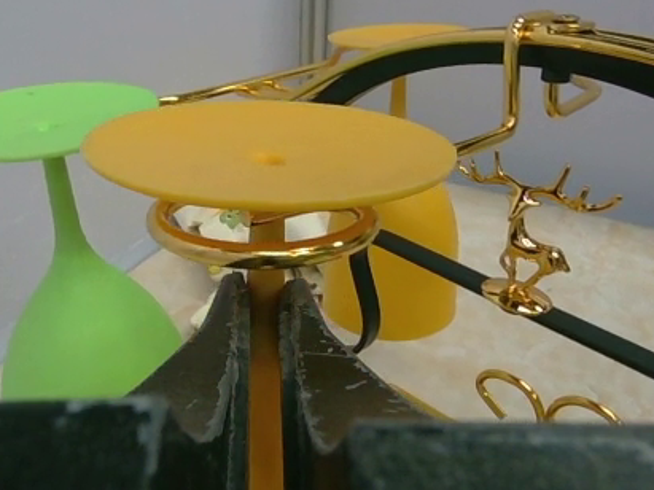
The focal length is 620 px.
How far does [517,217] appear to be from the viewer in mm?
205

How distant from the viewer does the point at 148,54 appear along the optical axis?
1.842 ft

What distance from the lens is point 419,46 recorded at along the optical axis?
203mm

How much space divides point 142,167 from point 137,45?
19.24 inches

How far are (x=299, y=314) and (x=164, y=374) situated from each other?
34 millimetres

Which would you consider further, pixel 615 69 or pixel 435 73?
pixel 435 73

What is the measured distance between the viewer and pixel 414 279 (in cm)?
36.0

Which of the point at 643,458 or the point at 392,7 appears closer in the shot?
the point at 643,458

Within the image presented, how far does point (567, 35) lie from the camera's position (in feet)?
0.561

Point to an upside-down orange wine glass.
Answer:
[269, 155]

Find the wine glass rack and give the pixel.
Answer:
(261,239)

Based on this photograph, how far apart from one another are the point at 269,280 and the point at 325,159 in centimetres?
2.6

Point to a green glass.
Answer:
(75, 325)

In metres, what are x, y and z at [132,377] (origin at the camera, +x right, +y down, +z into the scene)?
(-0.071, 0.048, 0.222)

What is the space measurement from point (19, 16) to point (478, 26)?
0.501m

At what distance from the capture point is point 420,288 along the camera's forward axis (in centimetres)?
36.4

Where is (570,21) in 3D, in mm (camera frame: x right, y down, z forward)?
(67, -62, 175)

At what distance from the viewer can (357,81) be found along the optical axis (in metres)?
0.229

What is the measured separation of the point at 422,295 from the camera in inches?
14.44

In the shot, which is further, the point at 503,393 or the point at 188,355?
the point at 503,393
